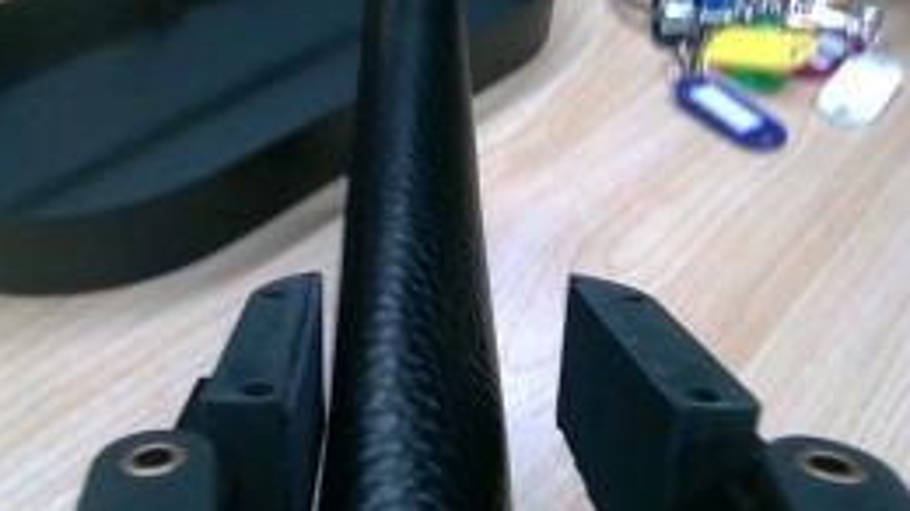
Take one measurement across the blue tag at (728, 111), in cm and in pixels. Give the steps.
Actual size ~ 4.7 cm
Opposite edges: (679, 79), (781, 146)
Size in the image = sqrt((781 - 679)**2 + (146 - 79)**2) = 122 px
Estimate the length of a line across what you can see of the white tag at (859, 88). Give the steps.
Actual size ~ 2.4 cm
Opposite edges: (840, 69), (882, 111)
Size in the image = sqrt((882 - 840)**2 + (111 - 69)**2) = 59 px
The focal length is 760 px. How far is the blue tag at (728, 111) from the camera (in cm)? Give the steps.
Depth = focal length * actual size / size in the image = 760 * 4.7 / 122 = 29.3 cm
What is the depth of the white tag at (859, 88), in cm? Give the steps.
Depth = focal length * actual size / size in the image = 760 * 2.4 / 59 = 30.9 cm
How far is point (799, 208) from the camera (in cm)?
24.8
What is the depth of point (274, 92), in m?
0.305
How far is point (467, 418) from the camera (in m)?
0.087
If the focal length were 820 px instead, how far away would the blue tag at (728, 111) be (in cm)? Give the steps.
Depth = focal length * actual size / size in the image = 820 * 4.7 / 122 = 31.6 cm
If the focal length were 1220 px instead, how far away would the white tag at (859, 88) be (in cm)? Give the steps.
Depth = focal length * actual size / size in the image = 1220 * 2.4 / 59 = 49.6 cm
